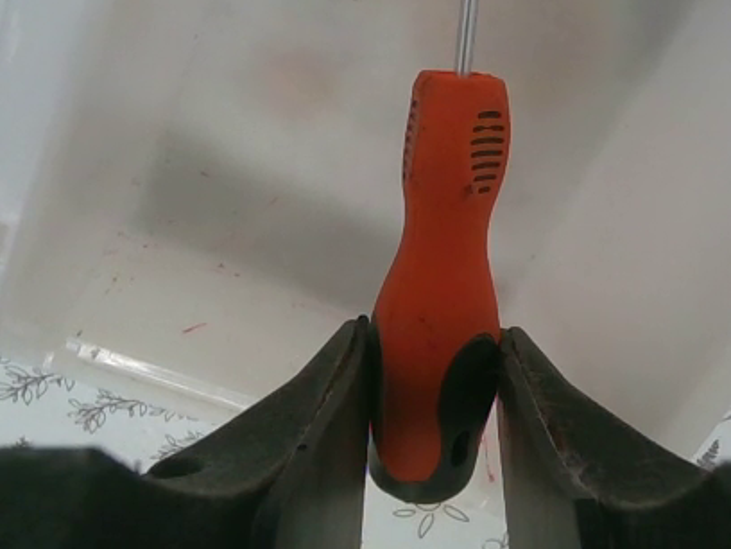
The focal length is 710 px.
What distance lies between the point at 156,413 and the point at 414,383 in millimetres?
110

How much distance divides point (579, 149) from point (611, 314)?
0.05m

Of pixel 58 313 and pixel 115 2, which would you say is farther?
pixel 58 313

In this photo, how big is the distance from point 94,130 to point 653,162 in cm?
13.8

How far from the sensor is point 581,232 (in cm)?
18.4

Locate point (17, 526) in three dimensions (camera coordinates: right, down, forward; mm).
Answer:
(-16, 12, 35)

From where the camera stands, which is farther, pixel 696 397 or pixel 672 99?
pixel 696 397

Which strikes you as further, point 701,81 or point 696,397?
point 696,397

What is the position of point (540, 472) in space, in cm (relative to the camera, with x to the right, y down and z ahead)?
(1.8, 2.0, 7.2)

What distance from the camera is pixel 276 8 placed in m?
0.16

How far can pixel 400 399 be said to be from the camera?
5.10 inches

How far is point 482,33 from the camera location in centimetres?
16.1

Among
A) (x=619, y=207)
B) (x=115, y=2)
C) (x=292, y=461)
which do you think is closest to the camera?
(x=292, y=461)

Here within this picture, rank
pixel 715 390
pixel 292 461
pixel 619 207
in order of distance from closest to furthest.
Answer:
pixel 292 461 → pixel 619 207 → pixel 715 390

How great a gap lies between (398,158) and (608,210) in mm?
58

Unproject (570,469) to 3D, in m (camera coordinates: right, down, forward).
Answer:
(0.021, 0.020, 0.072)

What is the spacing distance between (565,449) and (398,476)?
6.0 cm

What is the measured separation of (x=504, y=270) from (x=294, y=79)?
0.241 feet

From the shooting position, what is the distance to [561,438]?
8.4 cm

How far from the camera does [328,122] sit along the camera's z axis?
0.17 metres

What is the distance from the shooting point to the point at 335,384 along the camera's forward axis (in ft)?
0.35

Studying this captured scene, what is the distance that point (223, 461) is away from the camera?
0.08 meters

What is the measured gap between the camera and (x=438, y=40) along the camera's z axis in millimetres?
162
